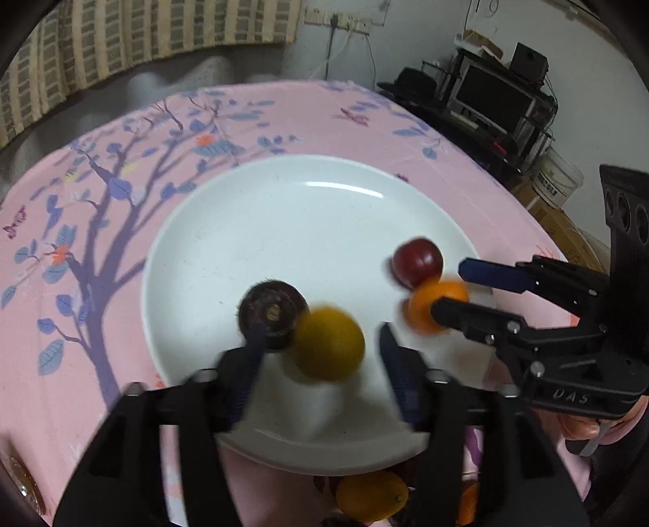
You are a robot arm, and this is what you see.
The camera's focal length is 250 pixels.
The depth of the plate located at (x=284, y=211) minus the depth of the spot at (x=306, y=380) comes out to 7.6 centimetres.
The Euclidean distance from the spot at (x=306, y=380) to the plate located at (x=284, y=211) measures 14.1 centimetres.
Going straight from the yellow fruit located at (x=329, y=345) to the spot at (x=475, y=356) covers 10.8 centimetres.
The depth of the spot at (x=492, y=189) exceeds that of the spot at (x=341, y=370) by 19.8 centimetres.
